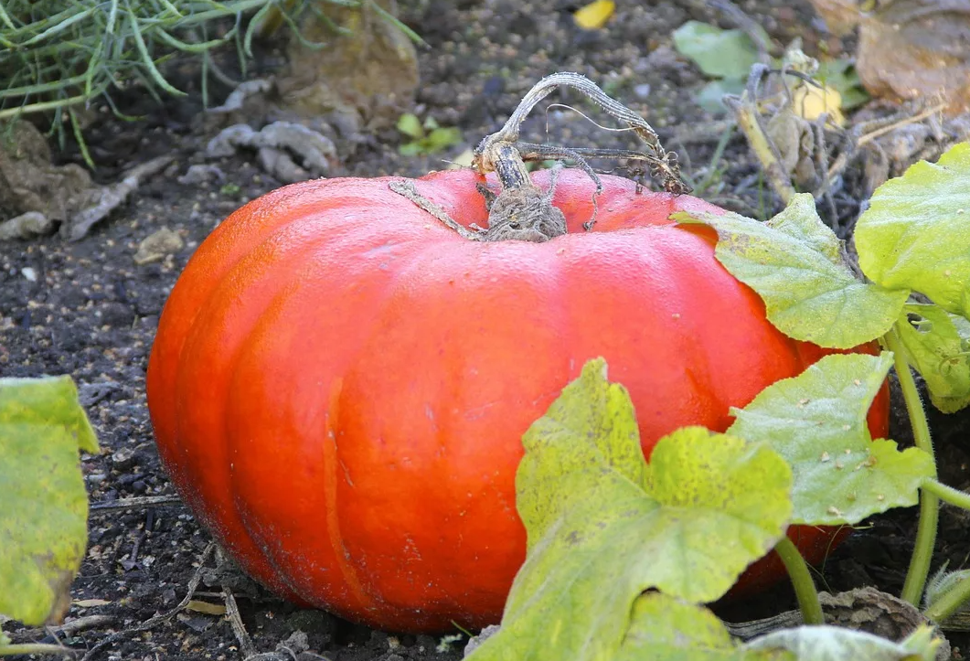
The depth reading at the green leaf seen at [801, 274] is 820 millimetres.
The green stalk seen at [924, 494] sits 798 millimetres from the camera.
